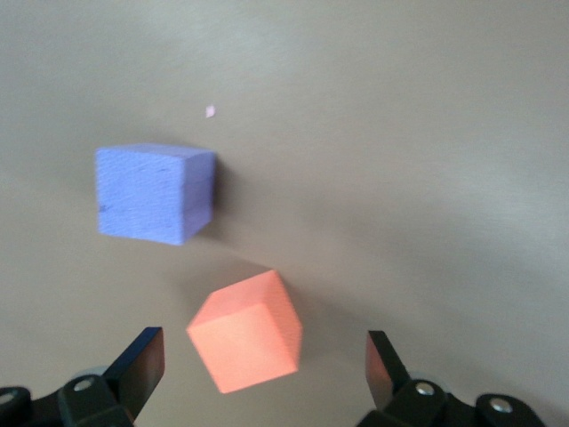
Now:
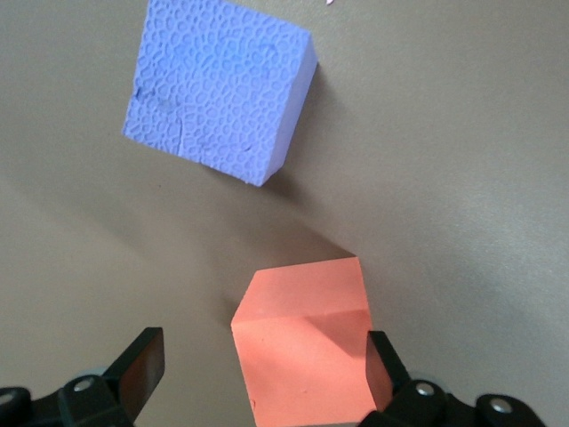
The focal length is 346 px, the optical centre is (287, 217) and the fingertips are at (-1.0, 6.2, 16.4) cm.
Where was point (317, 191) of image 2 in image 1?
[239, 231]
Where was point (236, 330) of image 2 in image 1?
[194, 332]
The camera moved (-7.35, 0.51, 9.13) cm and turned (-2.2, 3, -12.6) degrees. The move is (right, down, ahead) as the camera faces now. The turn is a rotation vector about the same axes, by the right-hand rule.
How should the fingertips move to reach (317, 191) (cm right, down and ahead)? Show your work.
In image 1: (239, 231)
Lens distortion: small
With the camera's turn undone = (239, 231) rotated by (2.2, -3, 12.6) degrees = (220, 205)
Shift in x = 220 − 317 = -97 px
Pixels from centre = 220 − 287 = -67 px
Depth = (focal length × move right − pixels from centre × move ahead) / shift = (346 × (-7.35) − (-67) × 9.13) / (-97) = (-2543.1 − (-611.71)) / (-97) = -1931.39 / (-97) = 19.9 cm
Right of the camera = (x − centre x) × depth / focal length = (317 − 287) × 19.9 / 346 = 1.7 cm
Down from the camera = (y − centre y) × depth / focal length = (191 − 217) × 19.9 / 346 = -1.5 cm
Offset = (right, down, depth) − fingertips = (1.7, -1.5, 19.9) − (-1.0, 6.2, 16.4) = (2.7, -7.7, 3.5) cm
Between the fingers? no
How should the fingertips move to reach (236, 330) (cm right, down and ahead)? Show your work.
In image 1: (194, 332)
Lens distortion: small
With the camera's turn undone = (194, 332) rotated by (2.2, -3, 12.6) degrees = (154, 294)
Shift in x = 154 − 236 = -82 px
Pixels from centre = 154 − 287 = -133 px
Depth = (focal length × move right − pixels from centre × move ahead) / shift = (346 × (-7.35) − (-133) × 9.13) / (-82) = (-2543.1 − (-1214.29)) / (-82) = -1328.81 / (-82) = 16.2 cm
Right of the camera = (x − centre x) × depth / focal length = (236 − 287) × 16.2 / 346 = -2.4 cm
Down from the camera = (y − centre y) × depth / focal length = (330 − 217) × 16.2 / 346 = 5.3 cm
Offset = (right, down, depth) − fingertips = (-2.4, 5.3, 16.2) − (-1.0, 6.2, 16.4) = (-1.4, -0.9, -0.2) cm
Between the fingers? yes
